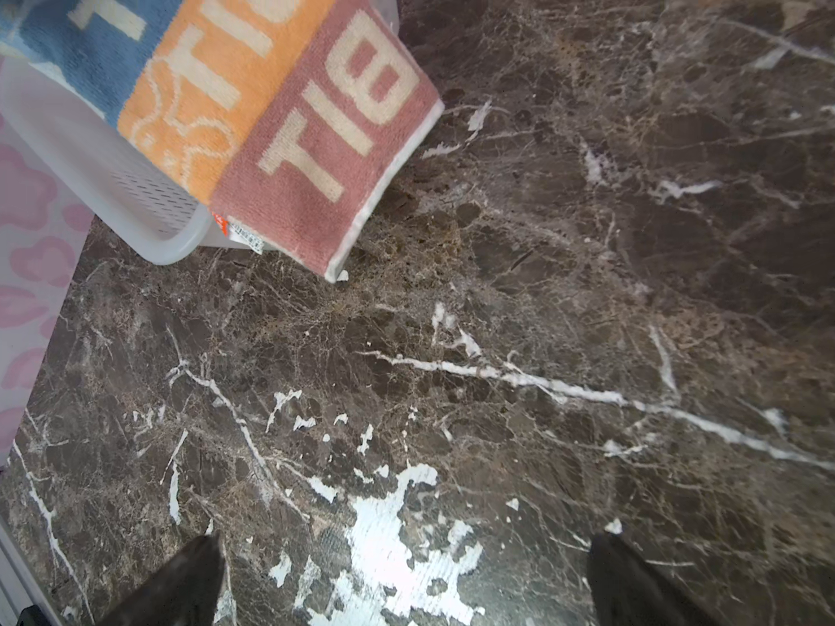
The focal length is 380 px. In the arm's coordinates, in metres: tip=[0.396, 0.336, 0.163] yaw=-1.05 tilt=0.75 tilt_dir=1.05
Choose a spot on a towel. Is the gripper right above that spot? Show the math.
Towel: at (275, 101)
Going straight down, the gripper lands at: (503, 468)
Gap right in the picture ≈ -0.084 m
Gap up in the picture ≈ 0.176 m
Picture right, in the arm's axes = (cos(yaw), sin(yaw)) = (cos(-1.05), sin(-1.05)) = (0.498, -0.867)
Picture up, in the arm's axes = (-sin(yaw), cos(yaw)) = (0.867, 0.498)
Move = gap right · picture right + gap up · picture up = -0.084 · (0.498, -0.867) + 0.176 · (0.867, 0.498) = (0.111, 0.160) m
New position = tip + move = (0.396, 0.336) + (0.111, 0.160) = (0.507, 0.496) m
Length of the move = √(0.111² + 0.160²) = 0.195 m
Lined up (within 0.02 m)? 0.195 ≥ 0.02, so no
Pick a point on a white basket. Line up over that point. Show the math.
White basket: at (86, 160)
Going straight down, the gripper lands at: (503, 468)
Gap right in the picture ≈ -0.300 m
Gap up in the picture ≈ 0.217 m
Picture right, in the arm's axes = (cos(yaw), sin(yaw)) = (cos(-1.05), sin(-1.05)) = (0.498, -0.867)
Picture up, in the arm's axes = (-sin(yaw), cos(yaw)) = (0.867, 0.498)
Move = gap right · picture right + gap up · picture up = -0.300 · (0.498, -0.867) + 0.217 · (0.867, 0.498) = (0.039, 0.368) m
New position = tip + move = (0.396, 0.336) + (0.039, 0.368) = (0.435, 0.704) m
Length of the move = √(0.039² + 0.368²) = 0.370 m
Lined up before moving (within 0.02 m)? 0.370 ≥ 0.02, so no
